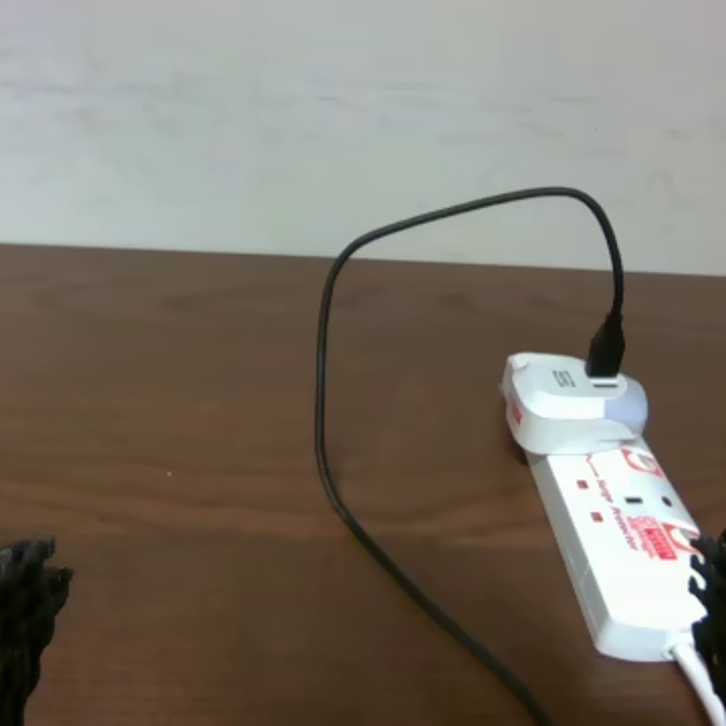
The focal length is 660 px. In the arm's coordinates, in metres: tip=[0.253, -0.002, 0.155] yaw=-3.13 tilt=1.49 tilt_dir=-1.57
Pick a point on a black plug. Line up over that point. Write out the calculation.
Black plug: pixel (608, 339)
Where the gripper would land: below the image
Gap right in the image ≈ 0.133 m
Gap up in the image ≈ 0.244 m
Image right, in the arm's axes = (cos(yaw), sin(yaw)) = (cos(-3.13), sin(-3.13)) = (-1.000, -0.012)
Image up, in the arm's axes = (-sin(yaw), cos(yaw)) = (0.012, -1.000)
Move = gap right × image right + gap up × image up = 0.133 × (-1.000, -0.012) + 0.244 × (0.012, -1.000) = (-0.130, -0.246) m
New position = tip + move = (0.253, -0.002) + (-0.130, -0.246) = (0.123, -0.248) m
Distance to move = √((-0.130)² + (-0.246)²) = 0.278 m
Lined up already (within 0.02 m)? 0.278 ≥ 0.02, so no
